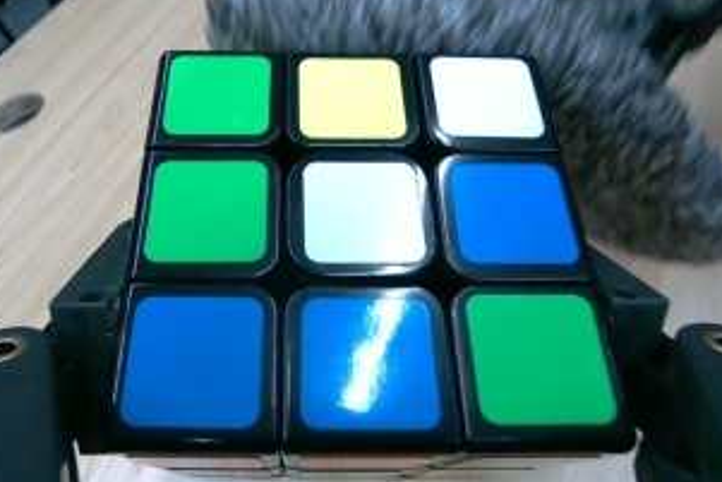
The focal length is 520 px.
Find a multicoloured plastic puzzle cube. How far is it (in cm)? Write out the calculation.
Location: (365, 336)
Edge pixels: (130, 264), (588, 264)
Span in pixels = 588 - 130 = 458 px
Actual span ≈ 6.7 cm
Depth = focal length * actual span / span in pixels = 520 * 6.7 / 458 = 7.6 cm
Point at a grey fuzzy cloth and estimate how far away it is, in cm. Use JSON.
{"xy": [608, 109], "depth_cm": 14.9}
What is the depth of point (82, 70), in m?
0.423
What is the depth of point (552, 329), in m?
0.070
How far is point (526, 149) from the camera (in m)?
0.084
